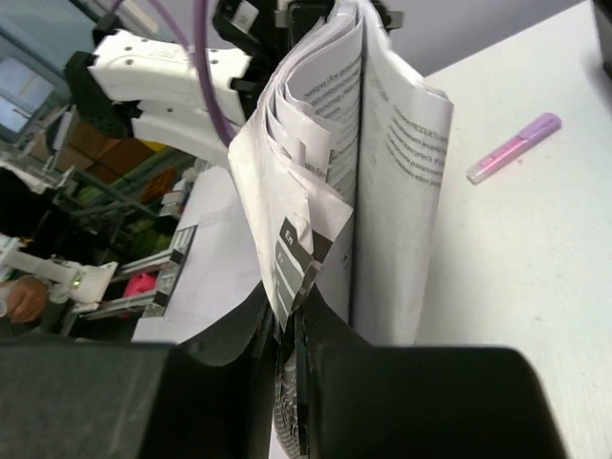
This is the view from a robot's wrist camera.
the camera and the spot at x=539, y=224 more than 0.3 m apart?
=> yes
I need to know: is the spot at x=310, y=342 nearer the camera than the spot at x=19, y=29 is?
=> yes
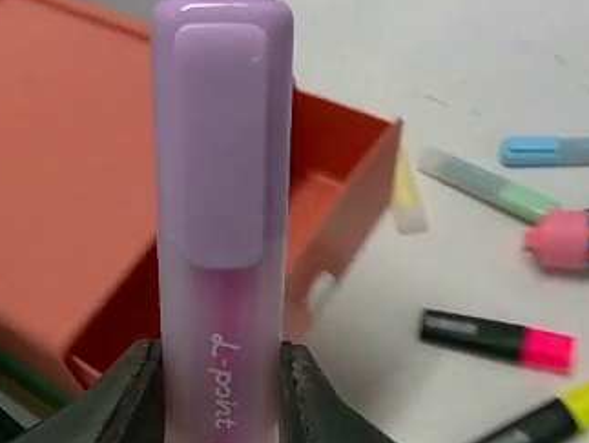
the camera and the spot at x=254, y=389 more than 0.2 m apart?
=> no
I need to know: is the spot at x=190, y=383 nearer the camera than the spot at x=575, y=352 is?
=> yes
